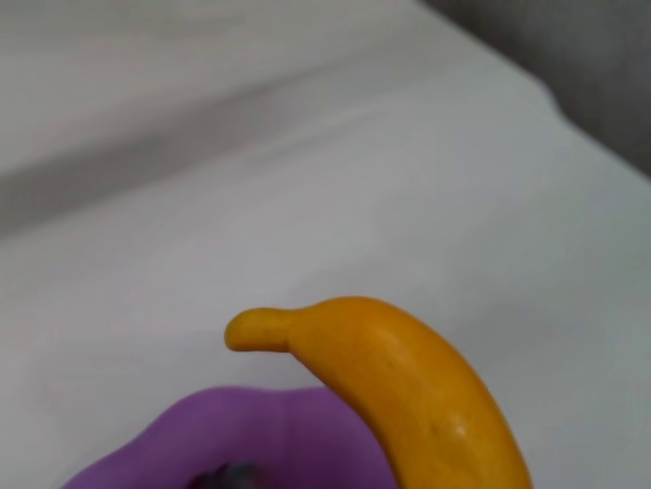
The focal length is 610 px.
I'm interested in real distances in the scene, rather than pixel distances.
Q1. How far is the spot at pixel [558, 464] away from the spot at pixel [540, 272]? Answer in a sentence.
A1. As the crow flies, the spot at pixel [558, 464] to the spot at pixel [540, 272] is 12.9cm.

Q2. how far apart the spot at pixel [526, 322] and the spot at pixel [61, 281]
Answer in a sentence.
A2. The distance separating the spot at pixel [526, 322] and the spot at pixel [61, 281] is roughly 28.7cm.

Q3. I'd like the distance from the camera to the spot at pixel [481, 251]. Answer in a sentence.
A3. The image puts the spot at pixel [481, 251] at a depth of 41.9cm.

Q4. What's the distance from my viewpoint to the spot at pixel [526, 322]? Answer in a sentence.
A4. The distance between the lens and the spot at pixel [526, 322] is 38.5cm.

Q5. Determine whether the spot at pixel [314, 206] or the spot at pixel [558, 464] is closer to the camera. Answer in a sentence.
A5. Measured from the camera, the closer of the spot at pixel [314, 206] and the spot at pixel [558, 464] is the spot at pixel [558, 464].

